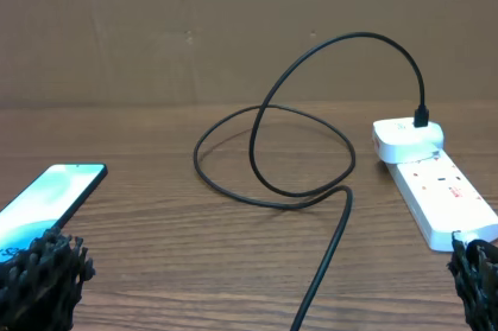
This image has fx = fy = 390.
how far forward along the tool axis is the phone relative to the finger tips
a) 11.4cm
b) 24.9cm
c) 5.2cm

b

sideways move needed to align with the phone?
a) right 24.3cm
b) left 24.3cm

b

